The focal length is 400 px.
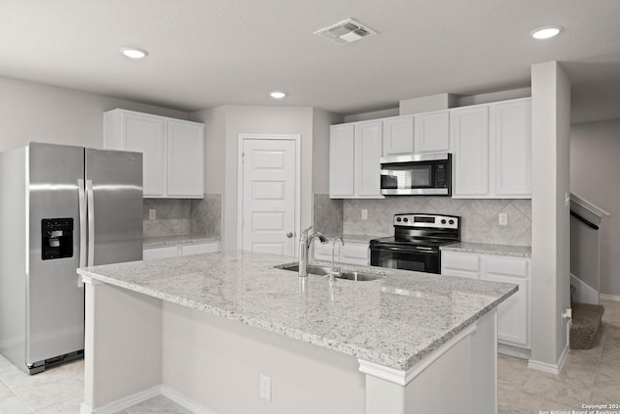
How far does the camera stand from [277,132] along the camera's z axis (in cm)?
483

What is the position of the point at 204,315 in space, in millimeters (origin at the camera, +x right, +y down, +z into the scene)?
(-655, 676, 2508)

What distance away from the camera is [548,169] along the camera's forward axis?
10.6 feet

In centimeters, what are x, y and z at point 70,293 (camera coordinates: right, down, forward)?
(-196, 71, 330)

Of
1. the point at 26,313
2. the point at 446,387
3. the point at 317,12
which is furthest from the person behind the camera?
the point at 26,313

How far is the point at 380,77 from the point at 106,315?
293 centimetres

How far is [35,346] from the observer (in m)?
3.11

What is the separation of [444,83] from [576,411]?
283 centimetres

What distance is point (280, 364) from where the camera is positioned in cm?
210

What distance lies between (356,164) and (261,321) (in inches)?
141

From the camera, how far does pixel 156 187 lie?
4512 millimetres

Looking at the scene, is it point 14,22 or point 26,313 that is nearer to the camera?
point 14,22

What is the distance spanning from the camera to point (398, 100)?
4.54 meters

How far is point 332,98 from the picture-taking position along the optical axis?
4457 mm

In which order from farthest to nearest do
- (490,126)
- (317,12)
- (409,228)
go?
(409,228) > (490,126) > (317,12)

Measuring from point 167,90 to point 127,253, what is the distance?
5.62 feet

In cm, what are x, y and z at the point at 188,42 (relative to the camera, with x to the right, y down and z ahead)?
(-87, -118, 289)

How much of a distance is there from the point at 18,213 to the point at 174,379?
1.87 meters

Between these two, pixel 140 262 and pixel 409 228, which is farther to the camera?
pixel 409 228

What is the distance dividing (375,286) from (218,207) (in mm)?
3170

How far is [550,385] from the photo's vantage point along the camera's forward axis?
300 centimetres

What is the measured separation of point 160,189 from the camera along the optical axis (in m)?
4.55

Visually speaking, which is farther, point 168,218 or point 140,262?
point 168,218
